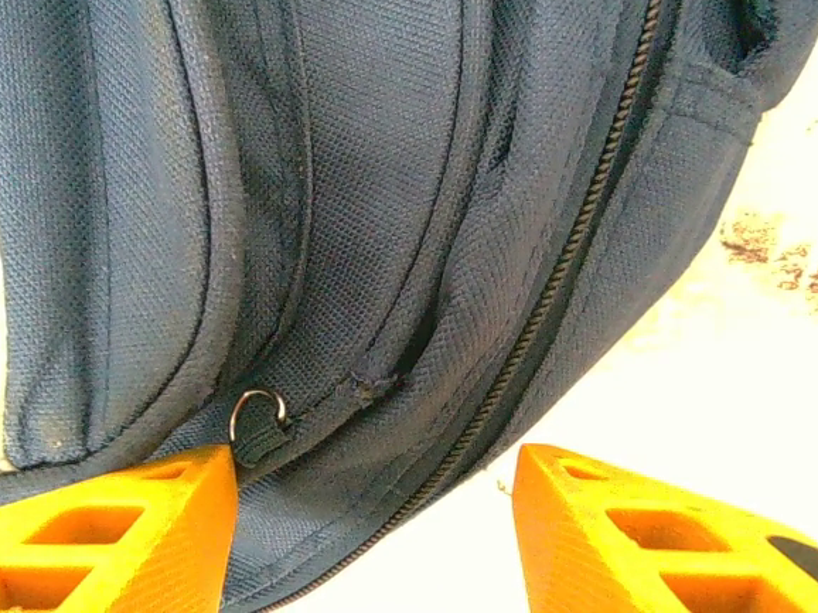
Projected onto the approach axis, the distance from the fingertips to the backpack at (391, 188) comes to 1.8 centimeters.
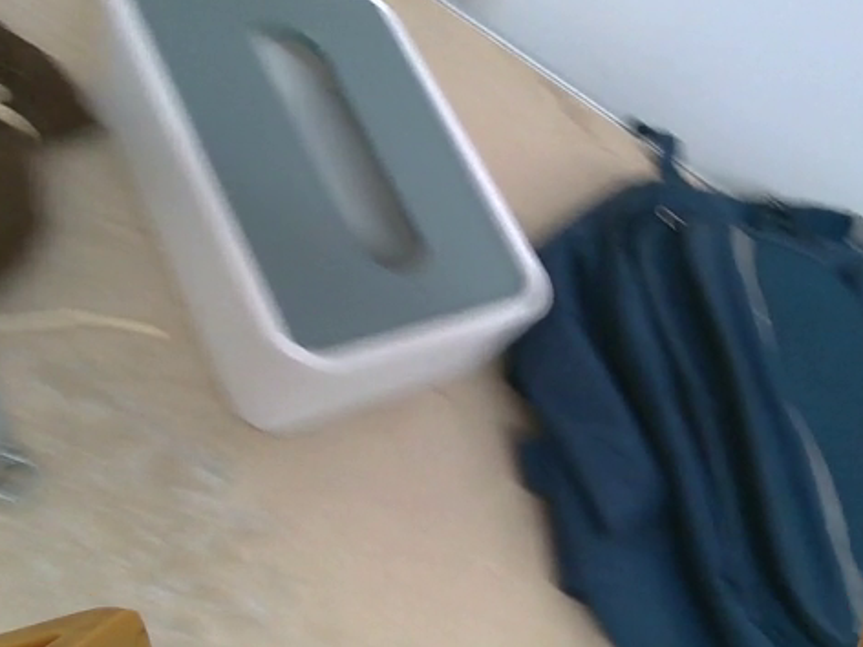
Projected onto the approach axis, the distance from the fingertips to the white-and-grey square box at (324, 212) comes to 18.9 centimeters.
